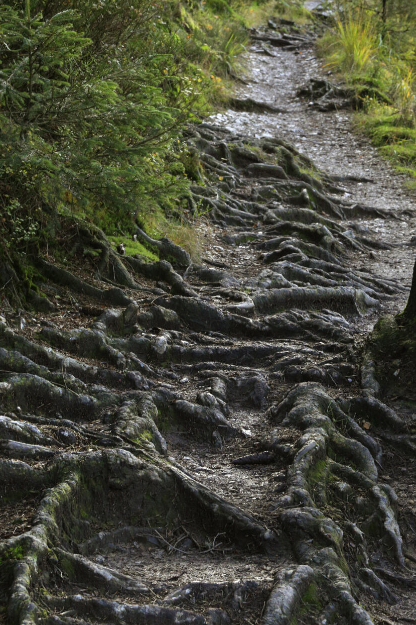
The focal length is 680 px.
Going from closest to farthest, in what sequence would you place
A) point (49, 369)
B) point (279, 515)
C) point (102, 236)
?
point (279, 515), point (49, 369), point (102, 236)

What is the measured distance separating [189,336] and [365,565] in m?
2.97

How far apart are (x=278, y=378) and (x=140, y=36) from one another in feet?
15.3

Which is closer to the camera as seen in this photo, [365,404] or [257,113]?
[365,404]

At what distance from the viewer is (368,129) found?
1521cm

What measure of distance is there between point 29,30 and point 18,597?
3897mm

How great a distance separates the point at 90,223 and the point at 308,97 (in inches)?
463

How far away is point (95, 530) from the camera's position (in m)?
3.81

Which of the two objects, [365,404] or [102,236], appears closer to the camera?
[365,404]

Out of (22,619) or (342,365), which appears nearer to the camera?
(22,619)

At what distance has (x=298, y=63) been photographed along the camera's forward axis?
67.5 feet

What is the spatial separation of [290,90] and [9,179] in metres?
13.5

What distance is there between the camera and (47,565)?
3.21 metres

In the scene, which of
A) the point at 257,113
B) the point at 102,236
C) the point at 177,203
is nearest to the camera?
the point at 102,236

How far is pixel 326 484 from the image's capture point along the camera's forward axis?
14.7ft

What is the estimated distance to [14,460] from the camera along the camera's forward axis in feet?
12.6

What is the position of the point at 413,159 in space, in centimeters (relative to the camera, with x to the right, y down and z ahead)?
(419, -312, 1395)

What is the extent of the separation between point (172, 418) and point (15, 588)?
7.69 feet

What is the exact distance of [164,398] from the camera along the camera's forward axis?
202 inches

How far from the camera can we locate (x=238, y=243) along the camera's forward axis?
9.48 meters

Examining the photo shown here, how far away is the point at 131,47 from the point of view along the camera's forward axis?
7.84 metres

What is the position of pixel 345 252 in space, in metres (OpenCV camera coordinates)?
(2.02, -0.87, 9.96)

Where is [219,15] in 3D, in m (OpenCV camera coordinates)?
(0.33, -8.48, 19.65)
